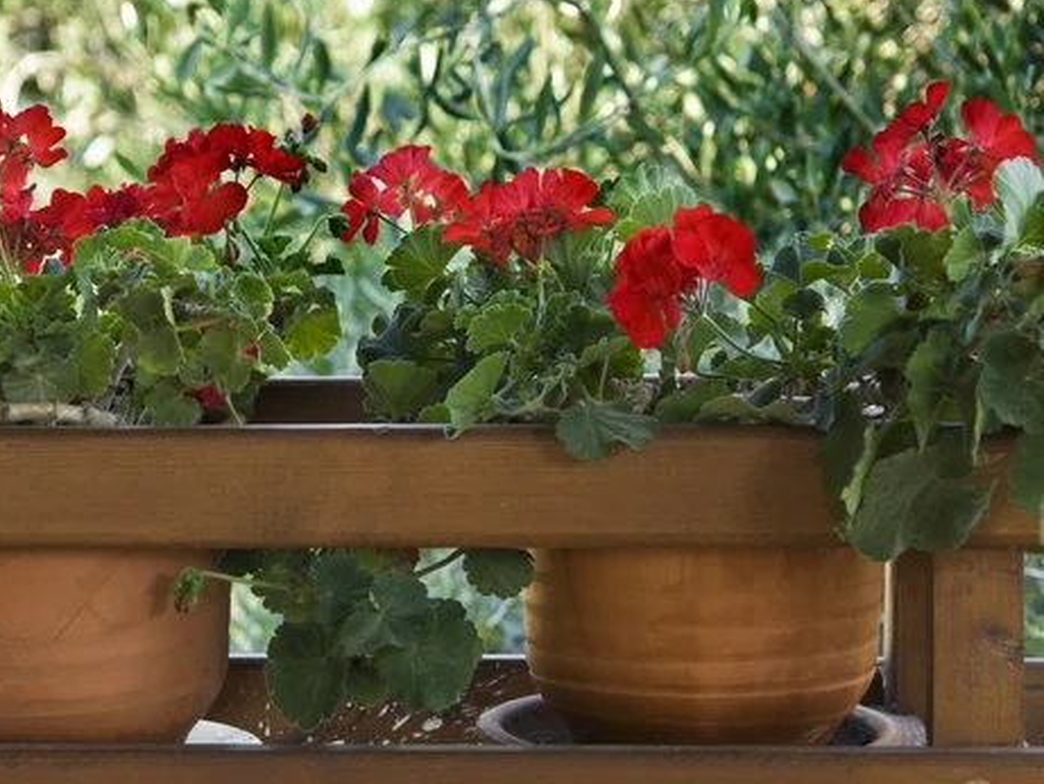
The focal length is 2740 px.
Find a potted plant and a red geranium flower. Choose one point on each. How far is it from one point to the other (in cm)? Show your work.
Potted plant: at (725, 356), depth ≈ 167.7 cm
Red geranium flower: at (934, 162), depth ≈ 161.1 cm
Gap in the image plane ≈ 16.2 cm
Depth gap = 167.7 − 161.1 = 6.6 cm
Straight-line distance = √(gap in the image plane² + depth gap²) = √(16.2² + 6.6²) = 17.5 cm
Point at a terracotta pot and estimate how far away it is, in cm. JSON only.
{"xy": [703, 640], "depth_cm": 155.4}
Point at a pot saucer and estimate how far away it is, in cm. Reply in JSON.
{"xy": [565, 733], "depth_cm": 164.9}
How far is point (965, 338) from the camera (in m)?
1.445
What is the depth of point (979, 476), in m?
1.487
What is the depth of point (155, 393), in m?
1.602
